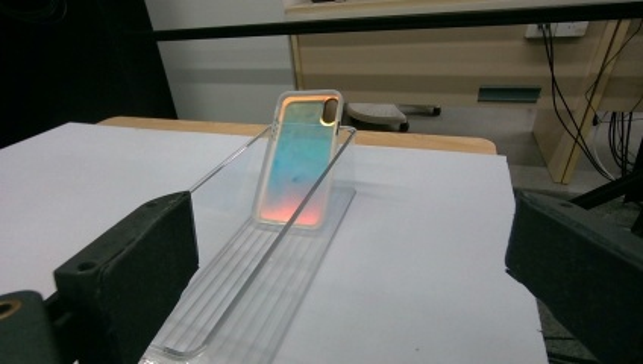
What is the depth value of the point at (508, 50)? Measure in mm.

1201mm.

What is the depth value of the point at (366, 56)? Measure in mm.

1395mm.

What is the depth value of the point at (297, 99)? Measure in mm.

357mm.

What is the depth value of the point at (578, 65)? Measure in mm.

1143mm.

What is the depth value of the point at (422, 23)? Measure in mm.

983mm.

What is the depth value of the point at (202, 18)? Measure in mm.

1516mm.

